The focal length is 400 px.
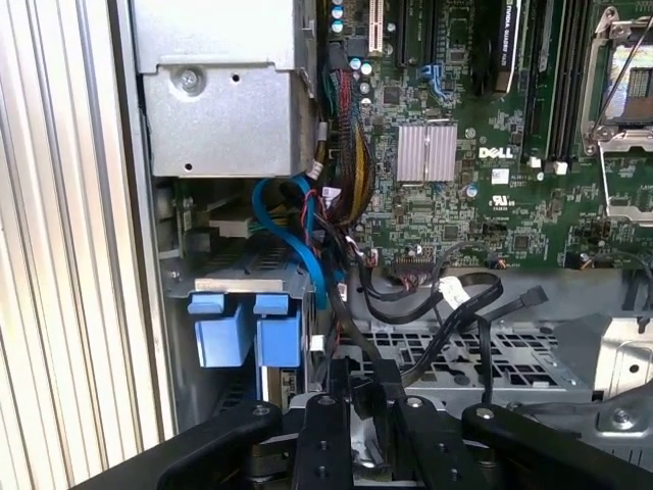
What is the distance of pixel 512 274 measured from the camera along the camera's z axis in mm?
342

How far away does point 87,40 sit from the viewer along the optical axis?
12.58 inches

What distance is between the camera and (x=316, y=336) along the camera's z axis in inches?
10.51

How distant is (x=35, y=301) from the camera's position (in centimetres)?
37.5

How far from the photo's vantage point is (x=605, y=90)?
293mm

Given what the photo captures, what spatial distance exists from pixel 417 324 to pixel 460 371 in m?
0.061

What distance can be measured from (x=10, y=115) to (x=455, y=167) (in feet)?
1.208

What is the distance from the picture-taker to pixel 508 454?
9.9cm

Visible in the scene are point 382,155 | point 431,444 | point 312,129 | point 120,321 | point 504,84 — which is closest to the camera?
point 431,444

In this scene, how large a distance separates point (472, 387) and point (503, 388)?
20 mm

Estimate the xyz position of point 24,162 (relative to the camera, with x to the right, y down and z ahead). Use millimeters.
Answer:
(-261, -75, 343)

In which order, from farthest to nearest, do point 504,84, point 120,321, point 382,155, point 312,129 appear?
point 120,321 > point 382,155 > point 312,129 > point 504,84

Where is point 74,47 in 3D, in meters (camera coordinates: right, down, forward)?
(-0.203, -0.163, 0.320)

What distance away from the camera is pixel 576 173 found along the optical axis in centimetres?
31.0

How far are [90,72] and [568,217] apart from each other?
40.4 centimetres

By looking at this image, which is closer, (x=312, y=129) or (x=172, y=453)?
(x=172, y=453)

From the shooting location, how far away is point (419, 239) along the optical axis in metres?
0.327

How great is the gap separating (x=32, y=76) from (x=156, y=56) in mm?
244

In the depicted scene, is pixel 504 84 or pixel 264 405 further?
pixel 504 84

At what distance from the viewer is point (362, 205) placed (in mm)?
253

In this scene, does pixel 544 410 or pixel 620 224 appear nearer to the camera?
pixel 544 410

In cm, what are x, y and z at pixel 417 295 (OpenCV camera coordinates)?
(7.8, 4.0, 34.9)

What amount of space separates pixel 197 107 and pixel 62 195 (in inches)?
9.95
